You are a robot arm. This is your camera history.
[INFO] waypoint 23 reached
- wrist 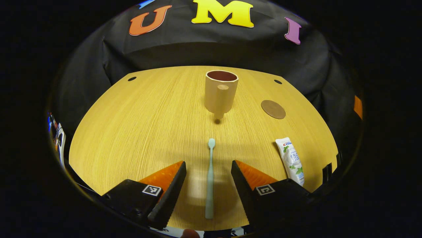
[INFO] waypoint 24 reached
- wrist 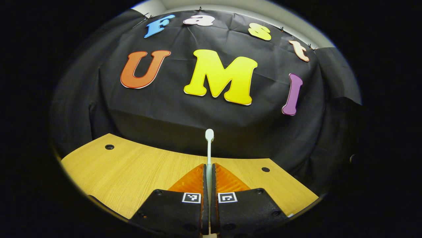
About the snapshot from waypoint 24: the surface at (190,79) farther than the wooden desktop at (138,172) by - 21.0 cm
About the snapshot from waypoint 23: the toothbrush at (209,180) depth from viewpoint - 14.6 cm
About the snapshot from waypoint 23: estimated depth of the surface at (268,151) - 18.8 cm
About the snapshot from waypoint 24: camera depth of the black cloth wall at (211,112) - 50.2 cm
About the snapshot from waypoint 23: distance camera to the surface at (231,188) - 13.8 cm
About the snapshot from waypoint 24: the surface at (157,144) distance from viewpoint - 48.1 cm
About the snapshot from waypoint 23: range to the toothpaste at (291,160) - 14.7 cm
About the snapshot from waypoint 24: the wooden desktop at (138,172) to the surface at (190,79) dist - 50.0 cm
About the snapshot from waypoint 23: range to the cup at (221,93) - 17.9 cm
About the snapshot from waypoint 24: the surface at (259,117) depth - 52.3 cm
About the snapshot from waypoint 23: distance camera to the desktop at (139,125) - 21.3 cm
